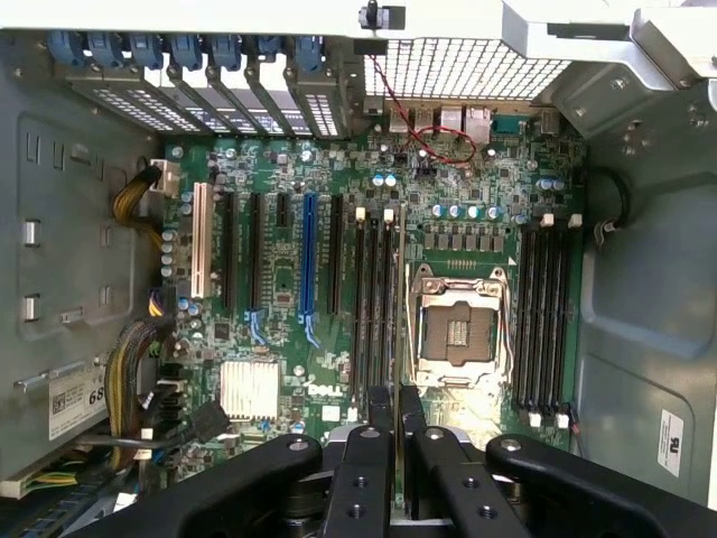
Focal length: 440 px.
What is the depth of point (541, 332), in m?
0.333
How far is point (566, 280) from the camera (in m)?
0.330
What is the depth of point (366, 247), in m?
0.334
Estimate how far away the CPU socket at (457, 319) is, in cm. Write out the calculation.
Real span ~ 8.2 cm
Opposite edges: (457, 278), (457, 386)
Span in pixels = 386 - 278 = 108 px
Depth = focal length * real span / span in pixels = 440 * 8.2 / 108 = 33.4 cm
